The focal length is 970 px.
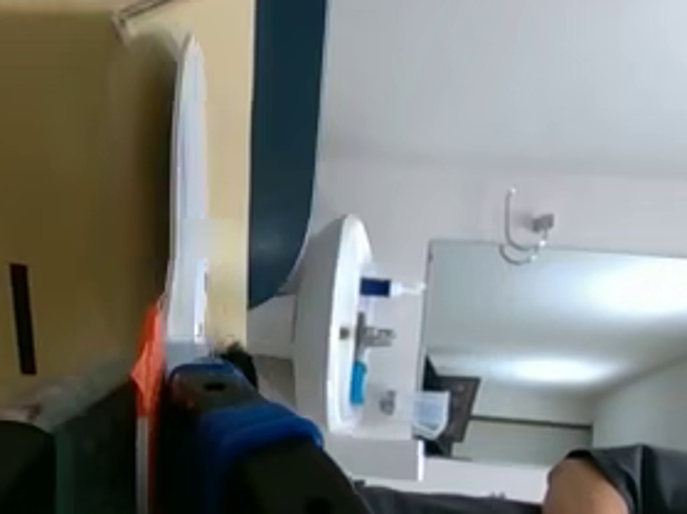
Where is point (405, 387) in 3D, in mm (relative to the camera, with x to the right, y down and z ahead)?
(167, 364, 2672)

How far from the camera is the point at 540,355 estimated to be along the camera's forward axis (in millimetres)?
3152

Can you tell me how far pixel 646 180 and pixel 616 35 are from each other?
76.4cm

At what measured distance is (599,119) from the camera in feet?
8.19

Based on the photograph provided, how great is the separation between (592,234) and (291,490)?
276.6 cm

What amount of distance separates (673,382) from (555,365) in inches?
14.26

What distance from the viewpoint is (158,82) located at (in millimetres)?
150

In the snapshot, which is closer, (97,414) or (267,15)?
(97,414)

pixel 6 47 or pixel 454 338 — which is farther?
pixel 454 338

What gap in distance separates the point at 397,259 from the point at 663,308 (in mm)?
788

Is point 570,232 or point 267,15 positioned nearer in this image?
point 267,15

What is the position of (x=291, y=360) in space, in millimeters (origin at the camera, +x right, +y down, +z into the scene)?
(-136, 269, 2481)

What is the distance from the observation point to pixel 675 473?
1143mm

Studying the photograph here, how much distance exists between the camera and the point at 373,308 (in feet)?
8.91

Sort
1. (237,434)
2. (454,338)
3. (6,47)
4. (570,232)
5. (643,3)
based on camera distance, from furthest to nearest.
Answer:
(454,338), (570,232), (643,3), (6,47), (237,434)

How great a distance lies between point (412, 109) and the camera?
8.366 feet

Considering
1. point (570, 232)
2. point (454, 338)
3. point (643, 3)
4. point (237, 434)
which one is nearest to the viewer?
point (237, 434)

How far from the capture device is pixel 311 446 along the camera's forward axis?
10.4 centimetres

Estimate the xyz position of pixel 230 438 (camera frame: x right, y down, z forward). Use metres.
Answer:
(-0.012, 0.020, 0.102)

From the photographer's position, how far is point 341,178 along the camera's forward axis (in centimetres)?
286.2

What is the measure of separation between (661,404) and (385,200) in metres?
1.14

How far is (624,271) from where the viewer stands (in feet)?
9.13

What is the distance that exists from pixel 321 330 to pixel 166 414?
2.28m
